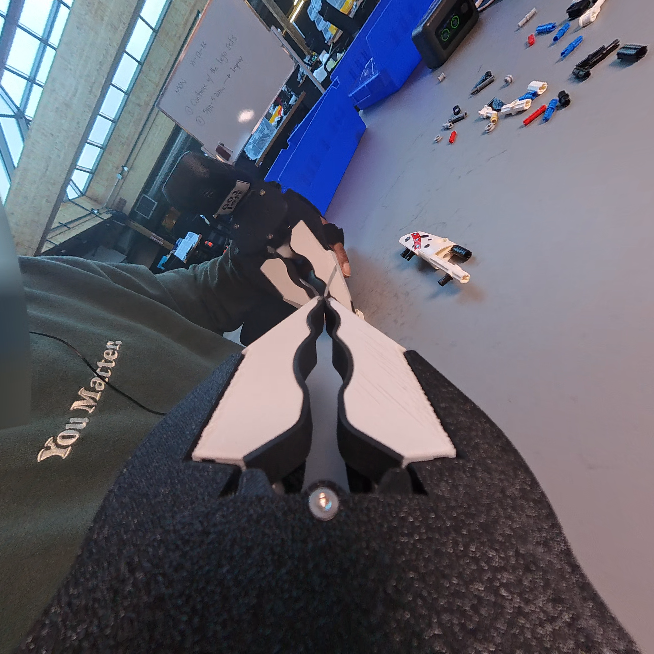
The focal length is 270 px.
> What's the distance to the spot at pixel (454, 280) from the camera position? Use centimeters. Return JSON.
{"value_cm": 20.3}
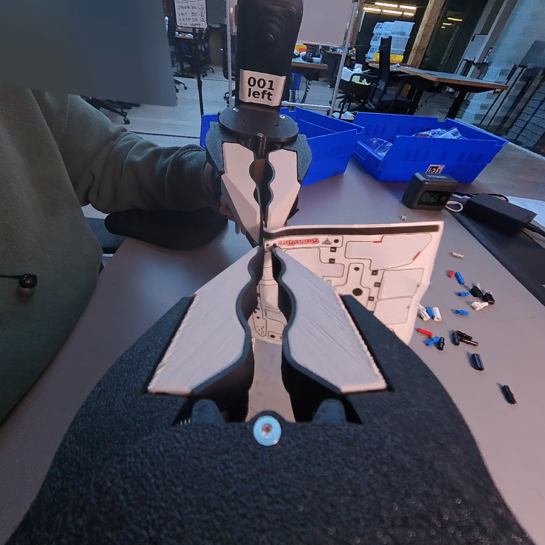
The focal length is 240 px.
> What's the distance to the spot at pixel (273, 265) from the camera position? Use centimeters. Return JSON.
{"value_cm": 13.2}
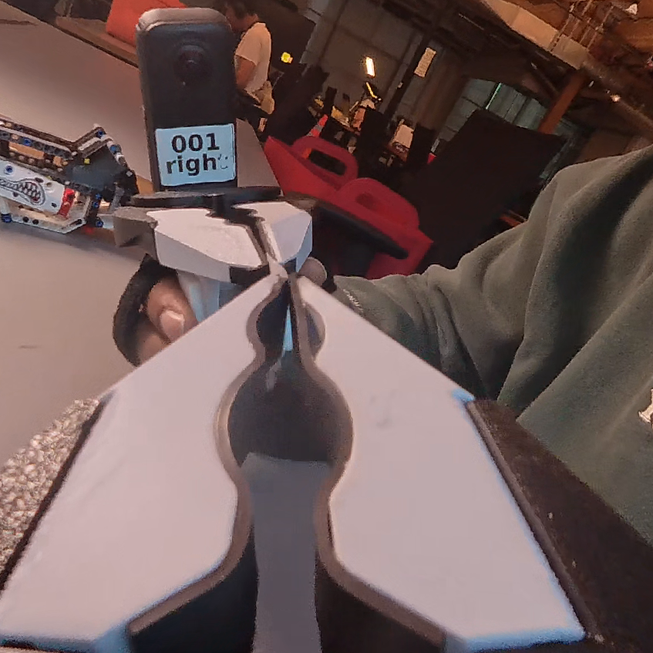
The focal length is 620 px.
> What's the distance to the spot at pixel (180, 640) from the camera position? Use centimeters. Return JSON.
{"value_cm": 6.5}
